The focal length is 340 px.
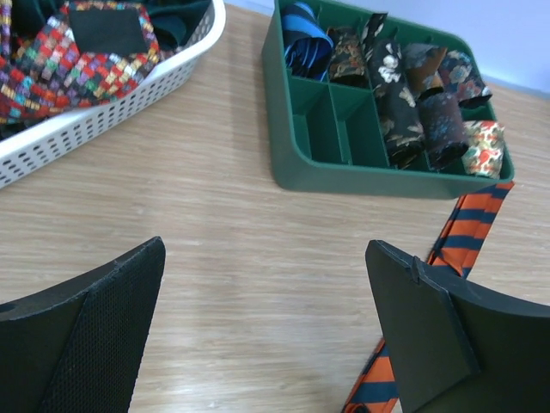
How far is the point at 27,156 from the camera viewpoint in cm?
26.4

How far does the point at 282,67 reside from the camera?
13.87 inches

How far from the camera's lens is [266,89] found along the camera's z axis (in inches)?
16.53

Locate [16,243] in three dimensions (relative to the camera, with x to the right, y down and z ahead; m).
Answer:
(-0.221, 0.030, 0.285)

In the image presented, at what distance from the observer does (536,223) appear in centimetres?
53.0

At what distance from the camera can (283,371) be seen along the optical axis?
321mm

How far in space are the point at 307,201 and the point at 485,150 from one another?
230 millimetres

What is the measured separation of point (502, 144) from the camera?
0.42 metres

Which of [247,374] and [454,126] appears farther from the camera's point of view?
[454,126]

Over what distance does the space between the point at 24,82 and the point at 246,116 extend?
23.6 cm

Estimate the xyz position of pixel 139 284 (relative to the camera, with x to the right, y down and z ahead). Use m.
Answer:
(-0.049, 0.027, 0.121)

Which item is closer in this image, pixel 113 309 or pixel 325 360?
pixel 113 309

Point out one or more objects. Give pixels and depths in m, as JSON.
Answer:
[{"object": "white slotted basket", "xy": [113, 113], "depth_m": 0.308}, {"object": "green compartment tray", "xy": [360, 181], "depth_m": 0.369}]

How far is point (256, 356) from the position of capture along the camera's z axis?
0.32 m

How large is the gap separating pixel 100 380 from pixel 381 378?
12.96 inches

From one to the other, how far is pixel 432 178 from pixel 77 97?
347mm

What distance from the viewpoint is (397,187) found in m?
0.40

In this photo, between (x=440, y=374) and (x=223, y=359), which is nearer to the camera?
(x=440, y=374)
